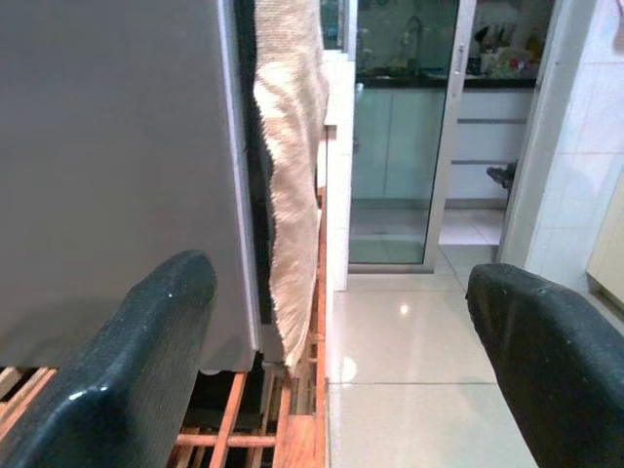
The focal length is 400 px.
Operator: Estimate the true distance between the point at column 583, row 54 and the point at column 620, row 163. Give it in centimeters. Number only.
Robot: 35.9
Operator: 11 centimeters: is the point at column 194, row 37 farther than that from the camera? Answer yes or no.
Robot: yes
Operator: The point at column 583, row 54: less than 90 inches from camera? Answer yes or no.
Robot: yes
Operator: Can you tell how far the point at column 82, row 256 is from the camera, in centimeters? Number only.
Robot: 29.7
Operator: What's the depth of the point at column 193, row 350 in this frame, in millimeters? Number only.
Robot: 83
